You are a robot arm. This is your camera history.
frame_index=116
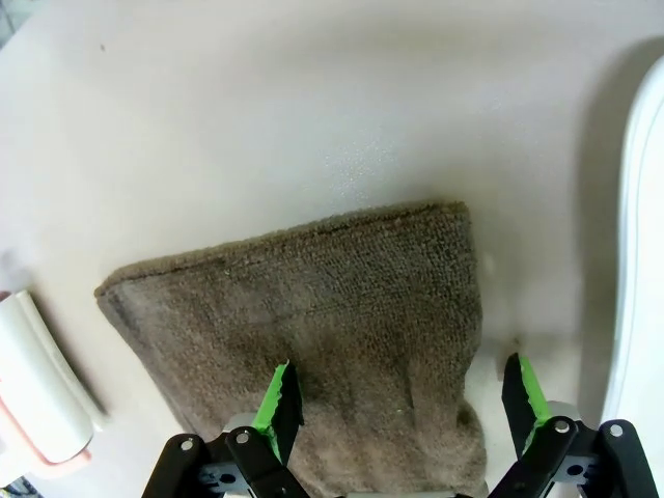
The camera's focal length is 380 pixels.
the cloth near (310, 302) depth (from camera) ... 134 millimeters
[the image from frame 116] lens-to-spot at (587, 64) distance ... 90 millimeters
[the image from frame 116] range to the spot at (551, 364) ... 134 millimeters
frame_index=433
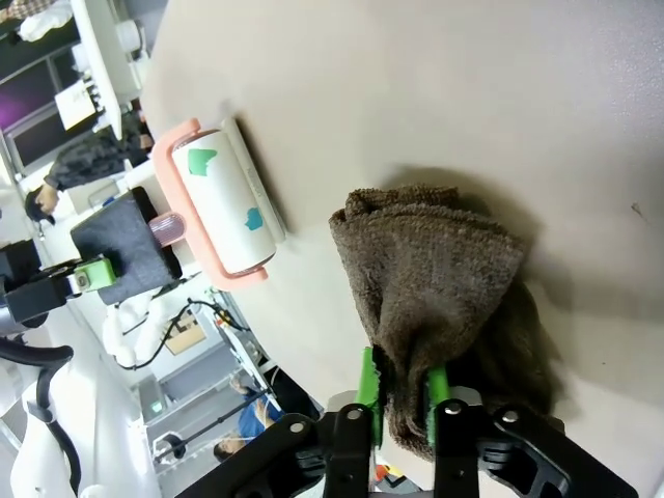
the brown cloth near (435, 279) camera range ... 116 millimeters
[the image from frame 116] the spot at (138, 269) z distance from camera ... 150 millimeters
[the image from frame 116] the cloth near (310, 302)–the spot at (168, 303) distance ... 62 millimeters
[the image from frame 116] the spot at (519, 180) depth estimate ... 110 millimeters
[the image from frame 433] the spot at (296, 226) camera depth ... 282 millimeters
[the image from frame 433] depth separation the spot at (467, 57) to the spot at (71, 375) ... 3150 millimeters
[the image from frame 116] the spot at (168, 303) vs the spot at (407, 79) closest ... the spot at (407, 79)
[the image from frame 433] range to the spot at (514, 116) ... 99 millimeters
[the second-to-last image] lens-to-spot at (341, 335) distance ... 137 millimeters
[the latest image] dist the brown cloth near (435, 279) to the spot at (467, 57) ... 72 millimeters
